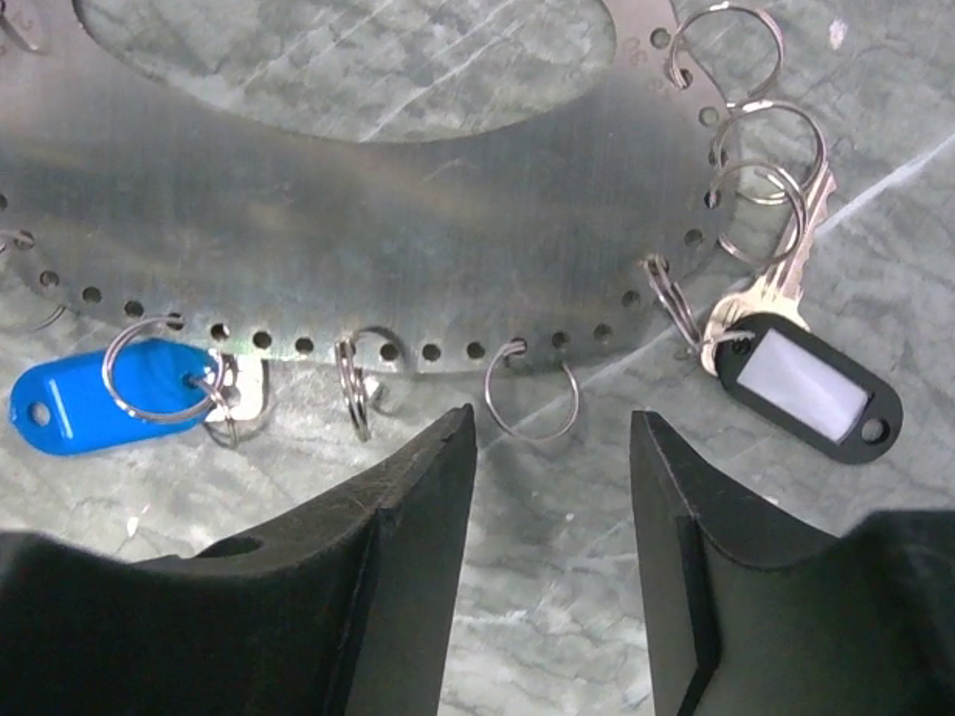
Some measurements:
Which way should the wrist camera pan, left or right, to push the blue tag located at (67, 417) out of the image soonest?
right
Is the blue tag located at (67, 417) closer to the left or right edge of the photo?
left
